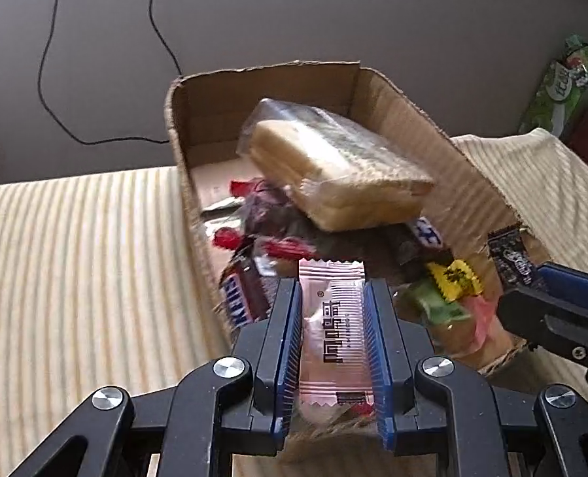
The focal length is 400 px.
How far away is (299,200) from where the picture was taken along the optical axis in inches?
8.65

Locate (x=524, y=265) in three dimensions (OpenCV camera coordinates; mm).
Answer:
(91, 13, 141)

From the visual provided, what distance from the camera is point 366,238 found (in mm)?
258

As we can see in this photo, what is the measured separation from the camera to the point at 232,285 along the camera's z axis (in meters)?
0.201

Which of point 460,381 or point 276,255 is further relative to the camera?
point 276,255

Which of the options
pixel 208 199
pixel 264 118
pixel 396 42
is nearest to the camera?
pixel 264 118

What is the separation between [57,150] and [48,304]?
17.40 inches

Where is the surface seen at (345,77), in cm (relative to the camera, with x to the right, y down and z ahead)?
(4.3, -13.6, 32.0)

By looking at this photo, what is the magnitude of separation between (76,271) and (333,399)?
190 millimetres

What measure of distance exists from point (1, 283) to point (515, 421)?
10.83 inches

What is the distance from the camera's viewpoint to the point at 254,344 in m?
0.095

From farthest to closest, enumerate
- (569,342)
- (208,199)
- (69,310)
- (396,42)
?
(396,42) > (208,199) > (69,310) > (569,342)

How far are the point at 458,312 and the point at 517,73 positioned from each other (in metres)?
0.744

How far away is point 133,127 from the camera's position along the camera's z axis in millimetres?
575

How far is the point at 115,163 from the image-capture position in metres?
0.602

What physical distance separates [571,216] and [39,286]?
0.436 metres

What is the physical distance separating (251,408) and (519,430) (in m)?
0.055

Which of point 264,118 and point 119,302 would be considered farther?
point 264,118

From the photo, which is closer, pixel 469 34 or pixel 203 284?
pixel 203 284

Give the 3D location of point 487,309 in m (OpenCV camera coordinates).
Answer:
(0.117, 0.047, 0.225)

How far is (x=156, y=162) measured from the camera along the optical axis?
63.4 cm

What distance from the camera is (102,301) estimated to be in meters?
0.219

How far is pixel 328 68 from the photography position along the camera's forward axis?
311 millimetres
